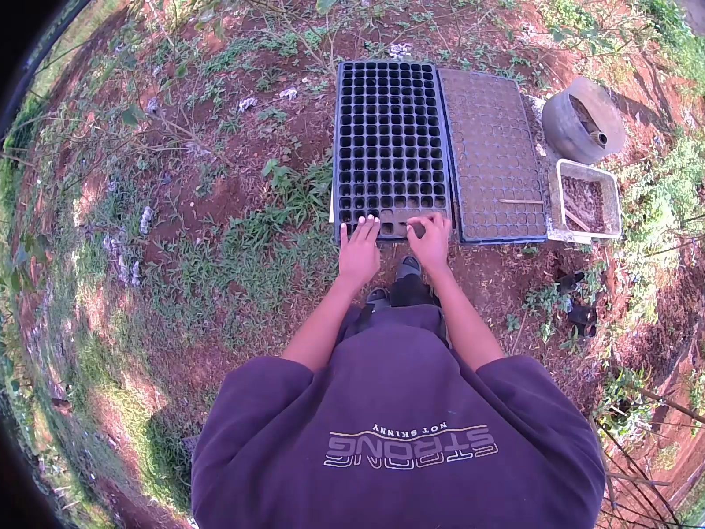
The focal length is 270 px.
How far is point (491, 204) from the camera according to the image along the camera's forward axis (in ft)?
1.969

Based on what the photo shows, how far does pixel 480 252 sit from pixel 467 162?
88.4 centimetres

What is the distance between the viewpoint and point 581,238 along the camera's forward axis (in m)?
0.619

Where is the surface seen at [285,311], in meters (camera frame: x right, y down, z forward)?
(-0.370, 0.256, 1.440)

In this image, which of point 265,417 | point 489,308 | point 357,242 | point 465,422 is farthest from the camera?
point 489,308

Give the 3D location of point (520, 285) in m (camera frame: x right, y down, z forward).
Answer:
(0.925, 0.116, 1.289)

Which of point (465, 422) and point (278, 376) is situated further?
point (278, 376)

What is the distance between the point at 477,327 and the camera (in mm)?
399

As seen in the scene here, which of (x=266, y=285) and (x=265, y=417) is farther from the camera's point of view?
(x=266, y=285)

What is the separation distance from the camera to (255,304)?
1448mm

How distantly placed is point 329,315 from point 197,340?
152.9 cm

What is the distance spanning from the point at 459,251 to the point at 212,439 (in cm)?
139.0

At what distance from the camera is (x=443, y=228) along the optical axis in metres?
0.541

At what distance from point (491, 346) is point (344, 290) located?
0.896ft

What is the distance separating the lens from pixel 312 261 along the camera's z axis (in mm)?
1421

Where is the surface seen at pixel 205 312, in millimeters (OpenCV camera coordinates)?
(-926, 294, 1498)

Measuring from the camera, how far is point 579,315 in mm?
1105

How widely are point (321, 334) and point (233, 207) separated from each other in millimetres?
1262

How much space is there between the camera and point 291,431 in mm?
215

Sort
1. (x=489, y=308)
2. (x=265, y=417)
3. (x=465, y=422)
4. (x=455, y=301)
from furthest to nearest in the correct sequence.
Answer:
(x=489, y=308) > (x=455, y=301) > (x=265, y=417) > (x=465, y=422)

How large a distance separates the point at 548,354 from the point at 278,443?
1.661 meters

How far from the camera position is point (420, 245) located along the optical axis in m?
0.533
